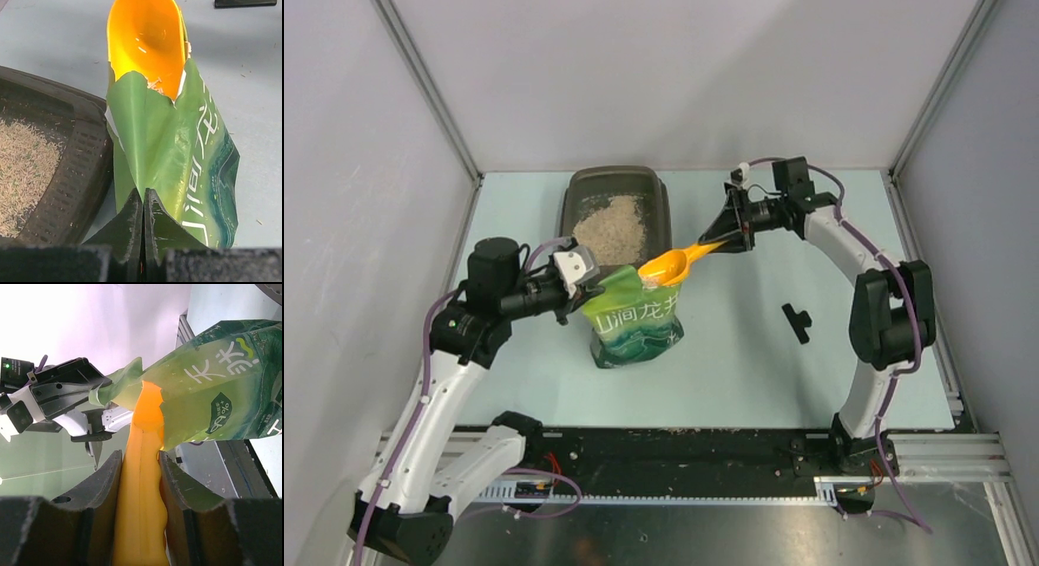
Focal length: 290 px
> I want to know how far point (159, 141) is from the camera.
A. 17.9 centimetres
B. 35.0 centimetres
A
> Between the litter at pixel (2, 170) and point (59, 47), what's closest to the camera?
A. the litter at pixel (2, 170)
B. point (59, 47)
A
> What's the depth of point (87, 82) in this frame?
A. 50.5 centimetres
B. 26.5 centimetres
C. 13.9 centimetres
A
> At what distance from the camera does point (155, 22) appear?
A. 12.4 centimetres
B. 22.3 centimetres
B
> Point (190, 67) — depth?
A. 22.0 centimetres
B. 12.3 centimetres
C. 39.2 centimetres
A
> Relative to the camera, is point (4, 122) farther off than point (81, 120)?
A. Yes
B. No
A
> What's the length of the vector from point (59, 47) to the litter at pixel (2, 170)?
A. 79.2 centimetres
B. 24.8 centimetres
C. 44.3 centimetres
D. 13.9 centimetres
B
